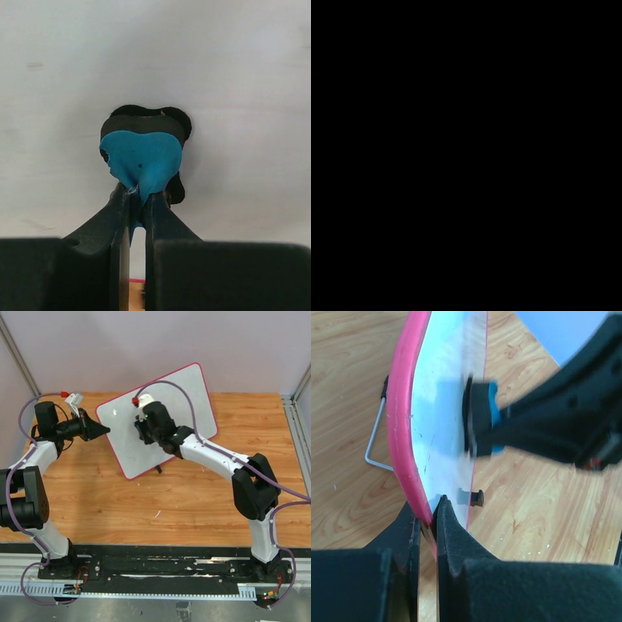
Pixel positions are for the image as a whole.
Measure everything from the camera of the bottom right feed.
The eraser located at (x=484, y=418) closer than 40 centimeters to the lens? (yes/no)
Yes
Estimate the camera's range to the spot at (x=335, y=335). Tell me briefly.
Somewhere near 37.4 centimeters.
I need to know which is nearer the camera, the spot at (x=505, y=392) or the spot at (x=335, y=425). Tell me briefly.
The spot at (x=335, y=425) is nearer.
